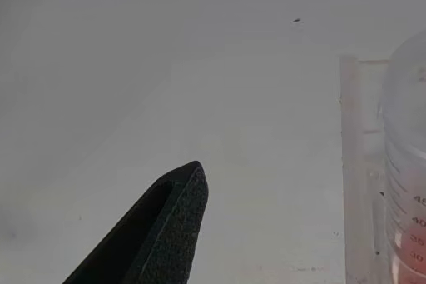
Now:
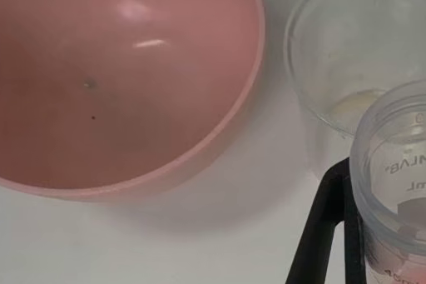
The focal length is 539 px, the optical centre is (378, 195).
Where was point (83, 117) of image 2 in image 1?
out of view
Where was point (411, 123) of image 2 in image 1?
moved
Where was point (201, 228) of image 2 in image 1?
out of view
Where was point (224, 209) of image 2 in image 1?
out of view
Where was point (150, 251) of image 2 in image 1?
out of view
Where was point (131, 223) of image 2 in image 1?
out of view
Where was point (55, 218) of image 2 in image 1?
out of view
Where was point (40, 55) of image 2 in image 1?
out of view
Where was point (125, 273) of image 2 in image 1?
out of view
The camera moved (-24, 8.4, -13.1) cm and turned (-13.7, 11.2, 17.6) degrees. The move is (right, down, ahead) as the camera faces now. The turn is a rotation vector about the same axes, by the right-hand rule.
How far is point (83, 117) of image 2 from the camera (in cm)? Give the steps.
Same point in image 1: out of view, so can't triangulate
Depth by eye ≈ 29.0 cm
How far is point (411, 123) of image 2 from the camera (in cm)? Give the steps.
Same point in image 1: it moved, so can't triangulate
Depth by eye ≈ 11.3 cm
